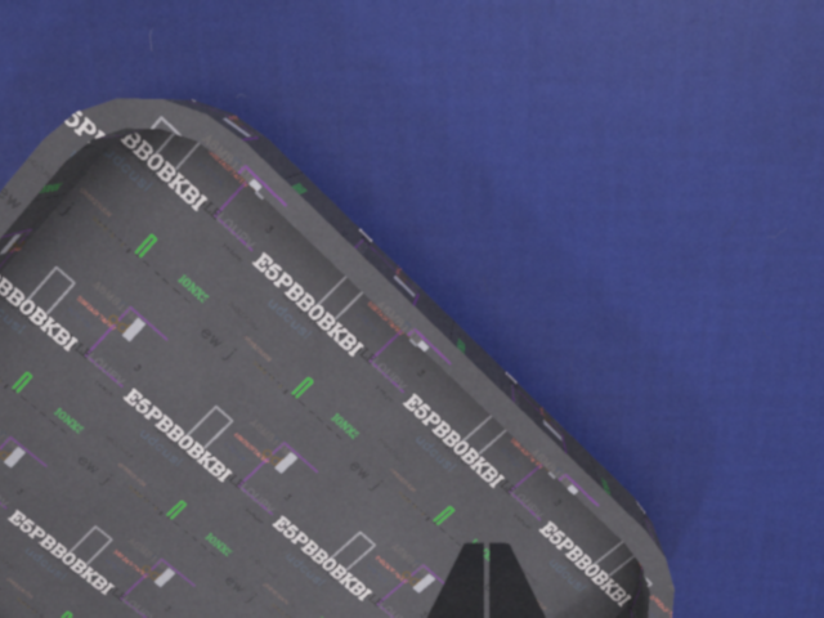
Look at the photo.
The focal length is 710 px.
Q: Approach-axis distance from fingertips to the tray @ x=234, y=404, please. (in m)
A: About 0.10 m along the axis.
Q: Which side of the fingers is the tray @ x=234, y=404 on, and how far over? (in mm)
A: Roughly 85 mm left.
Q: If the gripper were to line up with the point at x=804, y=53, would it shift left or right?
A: Should be right.
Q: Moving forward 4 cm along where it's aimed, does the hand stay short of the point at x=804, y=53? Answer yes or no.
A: Yes.
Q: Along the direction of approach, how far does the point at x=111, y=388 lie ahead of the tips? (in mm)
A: 97 mm more.
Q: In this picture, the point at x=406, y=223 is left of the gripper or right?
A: left
